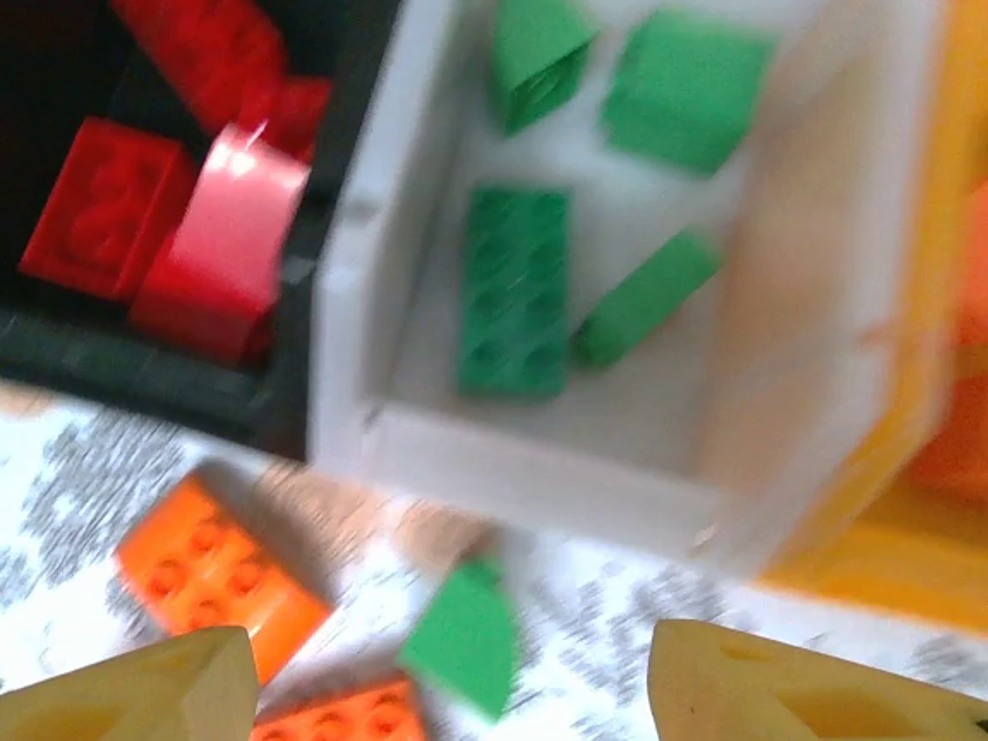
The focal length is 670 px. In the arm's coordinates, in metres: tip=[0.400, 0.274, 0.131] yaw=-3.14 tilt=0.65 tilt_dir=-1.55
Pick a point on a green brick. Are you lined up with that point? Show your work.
Green brick: at (465, 637)
Going straight down, the gripper lands at: (454, 603)
Gap right in the image ~ 0.003 m
Gap up in the image ~ -0.008 m
Image right, in the arm's axes = (cos(yaw), sin(yaw)) = (cos(-3.14), sin(-3.14)) = (-1.000, -0.002)
Image up, in the arm's axes = (-sin(yaw), cos(yaw)) = (0.002, -1.000)
Move = gap right * image right + gap up * image up = 0.003 * (-1.000, -0.002) + (-0.008) * (0.002, -1.000) = (-0.003, 0.008) m
Goal = tip + move = (0.400, 0.274) + (-0.003, 0.008) = (0.397, 0.282) m
Length of the move = sqrt((-0.003)**2 + 0.008**2) = 0.009 m
Lined up (within 0.02 m)? 0.009 < 0.02, so yes
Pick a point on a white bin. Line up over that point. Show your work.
White bin: at (525, 460)
Going straight down, the gripper lands at: (454, 603)
Gap right in the image ~ 0.019 m
Gap up in the image ~ 0.035 m
Image right, in the arm's axes = (cos(yaw), sin(yaw)) = (cos(-3.14), sin(-3.14)) = (-1.000, -0.002)
Image up, in the arm's axes = (-sin(yaw), cos(yaw)) = (0.002, -1.000)
Move = gap right * image right + gap up * image up = 0.019 * (-1.000, -0.002) + 0.035 * (0.002, -1.000) = (-0.019, -0.035) m
Goal = tip + move = (0.400, 0.274) + (-0.019, -0.035) = (0.381, 0.239) m
Length of the move = sqrt((-0.019)**2 + (-0.035)**2) = 0.040 m
Lined up to begin with (within 0.02 m)? 0.040 >= 0.02, so no
